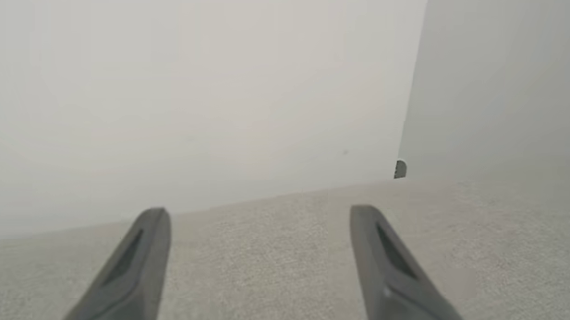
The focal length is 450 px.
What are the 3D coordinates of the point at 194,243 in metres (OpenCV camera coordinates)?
(-0.068, 0.064, 0.345)

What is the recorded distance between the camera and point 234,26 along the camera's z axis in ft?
1.778

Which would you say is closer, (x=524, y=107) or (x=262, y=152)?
(x=262, y=152)

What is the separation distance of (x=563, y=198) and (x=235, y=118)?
37.7 cm

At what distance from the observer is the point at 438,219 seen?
0.393 metres

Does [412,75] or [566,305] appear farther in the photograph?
[412,75]

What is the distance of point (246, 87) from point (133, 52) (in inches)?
5.78

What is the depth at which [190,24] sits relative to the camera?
51.9cm

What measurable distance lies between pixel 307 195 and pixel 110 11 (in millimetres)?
290

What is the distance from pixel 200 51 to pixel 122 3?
10.3cm

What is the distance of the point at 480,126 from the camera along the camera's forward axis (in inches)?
30.65

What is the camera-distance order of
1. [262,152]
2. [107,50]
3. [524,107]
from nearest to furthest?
[107,50] → [262,152] → [524,107]

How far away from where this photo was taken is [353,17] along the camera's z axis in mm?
605

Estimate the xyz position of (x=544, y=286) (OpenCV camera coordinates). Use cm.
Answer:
(17.7, 8.6, 31.5)

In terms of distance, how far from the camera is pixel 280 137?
635 mm

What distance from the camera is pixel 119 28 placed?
1.603ft

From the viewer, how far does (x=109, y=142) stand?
0.535 meters

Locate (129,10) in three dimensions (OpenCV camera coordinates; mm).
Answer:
(-170, -165, 485)

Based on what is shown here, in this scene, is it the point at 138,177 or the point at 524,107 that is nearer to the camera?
the point at 138,177

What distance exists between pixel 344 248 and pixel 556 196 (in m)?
0.245

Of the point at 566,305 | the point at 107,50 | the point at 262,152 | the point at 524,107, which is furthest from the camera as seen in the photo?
the point at 524,107

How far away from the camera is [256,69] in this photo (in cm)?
57.7

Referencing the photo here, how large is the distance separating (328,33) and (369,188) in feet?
0.811
